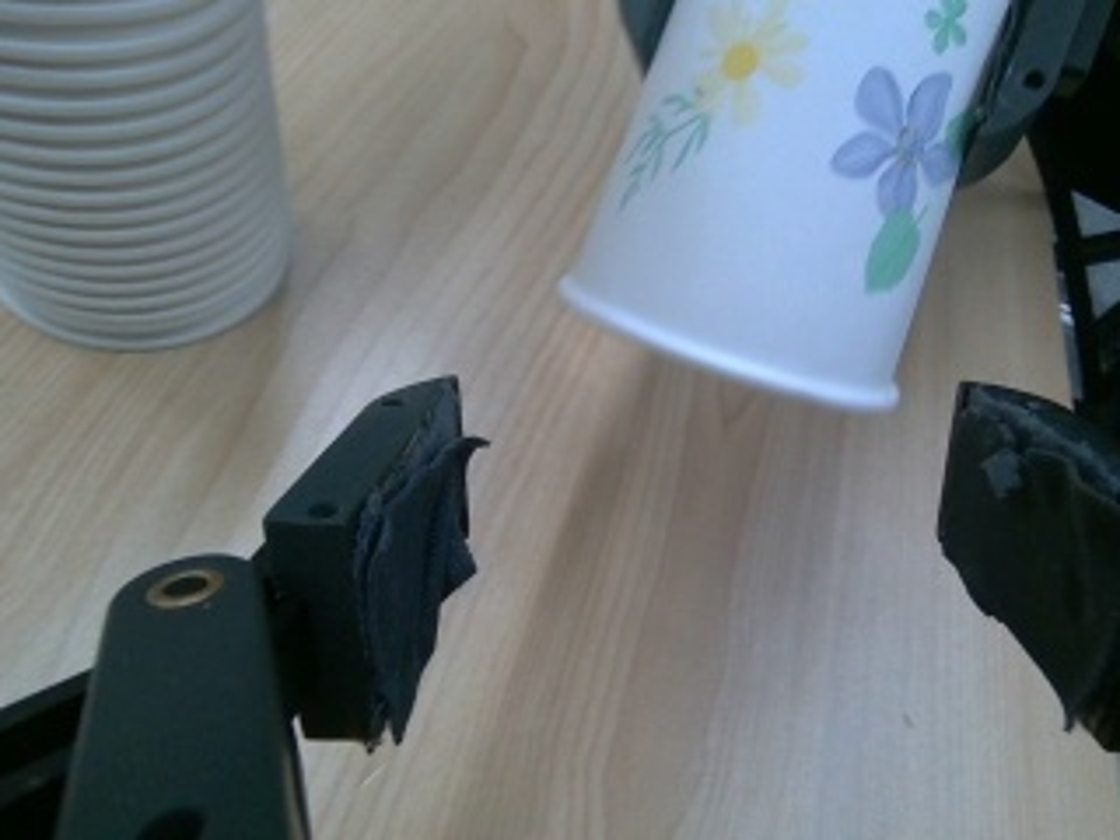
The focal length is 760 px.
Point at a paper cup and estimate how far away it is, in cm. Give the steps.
Location: (782, 176)
Edges: (633, 124), (943, 210)
Apparent size = √((943 − 633)² + (210 − 124)²) = 322 px
Actual size ≈ 5.2 cm
Distance from the camera = focal length × actual size / apparent size = 760 × 5.2 / 322 = 12.3 cm
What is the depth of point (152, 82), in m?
0.140
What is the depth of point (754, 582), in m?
0.204
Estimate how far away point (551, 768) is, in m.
0.166
